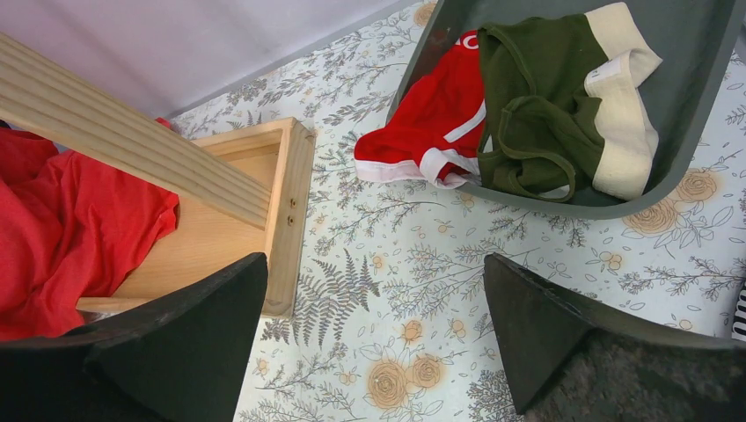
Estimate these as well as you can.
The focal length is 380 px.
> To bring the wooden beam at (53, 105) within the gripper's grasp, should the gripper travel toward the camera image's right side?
No
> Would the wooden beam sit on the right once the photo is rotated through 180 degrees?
Yes
